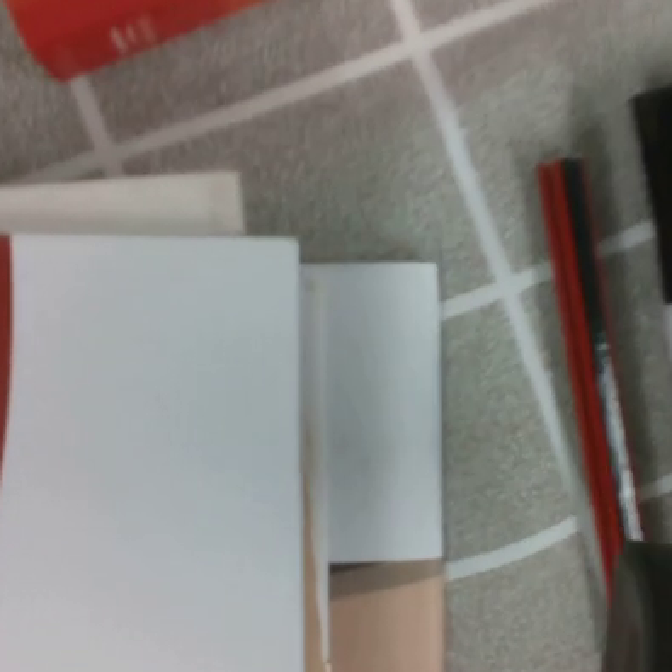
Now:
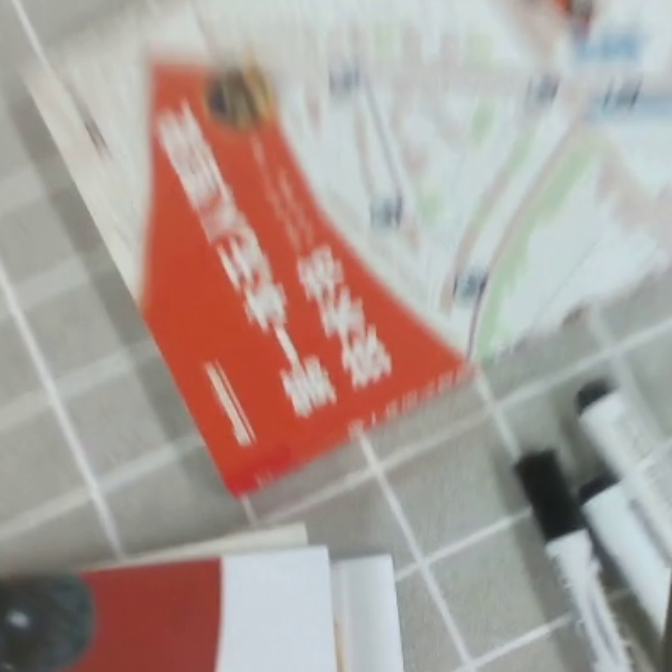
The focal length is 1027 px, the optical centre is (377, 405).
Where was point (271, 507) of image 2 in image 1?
[148, 116]
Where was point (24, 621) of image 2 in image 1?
out of view
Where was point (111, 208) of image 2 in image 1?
out of view
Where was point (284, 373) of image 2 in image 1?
out of view
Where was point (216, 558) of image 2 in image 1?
[0, 239]
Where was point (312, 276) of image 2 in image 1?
out of view
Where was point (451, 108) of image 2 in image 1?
out of view
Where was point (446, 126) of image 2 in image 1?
out of view
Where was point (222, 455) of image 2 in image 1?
out of view
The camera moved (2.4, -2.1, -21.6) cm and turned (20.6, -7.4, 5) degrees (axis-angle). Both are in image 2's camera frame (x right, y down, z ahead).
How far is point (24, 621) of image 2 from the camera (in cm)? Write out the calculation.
In image 1: out of view, so can't triangulate
Estimated depth ≈ 35.8 cm
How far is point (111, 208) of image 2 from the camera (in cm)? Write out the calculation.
In image 1: out of view, so can't triangulate
Estimated depth ≈ 38.2 cm
